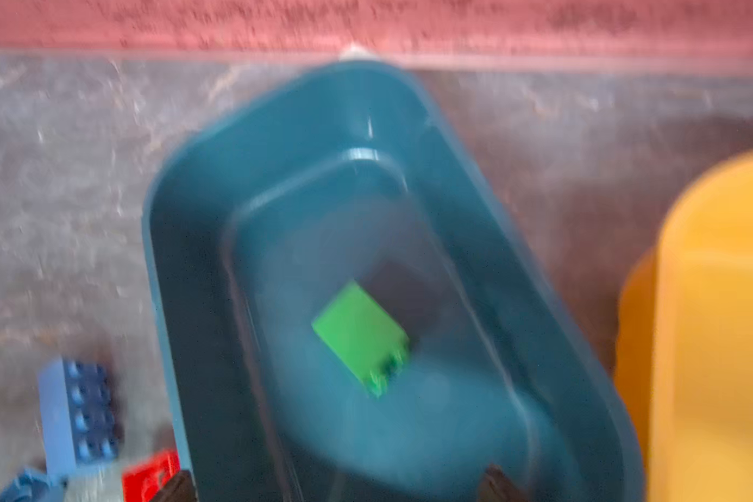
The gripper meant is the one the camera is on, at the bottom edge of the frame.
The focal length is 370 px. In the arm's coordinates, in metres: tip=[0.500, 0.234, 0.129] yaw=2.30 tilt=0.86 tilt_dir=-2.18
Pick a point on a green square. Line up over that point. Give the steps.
Green square: pixel (356, 327)
Spot straight below the gripper: (379, 464)
Offset right in the picture ≈ -0.004 m
Offset up in the picture ≈ 0.061 m
Picture right, in the arm's axes = (cos(yaw), sin(yaw)) = (cos(2.30), sin(2.30)) = (-0.666, 0.746)
Picture up, in the arm's axes = (-sin(yaw), cos(yaw)) = (-0.746, -0.666)
Move = offset right * picture right + offset up * picture up = -0.004 * (-0.666, 0.746) + 0.061 * (-0.746, -0.666) = (-0.043, -0.044) m
New position = tip + move = (0.500, 0.234) + (-0.043, -0.044) = (0.457, 0.190) m
Distance to move = sqrt((-0.043)^2 + (-0.044)^2) = 0.062 m
Lined up to begin with (within 0.02 m)? 0.062 >= 0.02, so no
